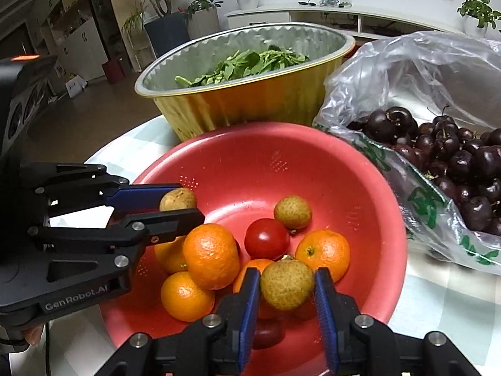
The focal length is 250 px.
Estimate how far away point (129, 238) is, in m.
0.104
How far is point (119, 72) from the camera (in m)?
2.018
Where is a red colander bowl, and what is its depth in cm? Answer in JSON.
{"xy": [239, 170], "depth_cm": 20.5}
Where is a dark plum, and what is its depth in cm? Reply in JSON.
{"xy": [477, 210], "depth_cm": 14.4}
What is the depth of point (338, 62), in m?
0.184
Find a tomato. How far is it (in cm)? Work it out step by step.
Pixel: (266, 235)
Edge pixels: (245, 237), (289, 240)
Size in pixels = √((289 − 245)² + (240 − 237)²) = 44 px
Physical size ≈ 3.1 cm
Depth = focal length × physical size / size in pixels = 250 × 3.1 / 44 = 17.6 cm
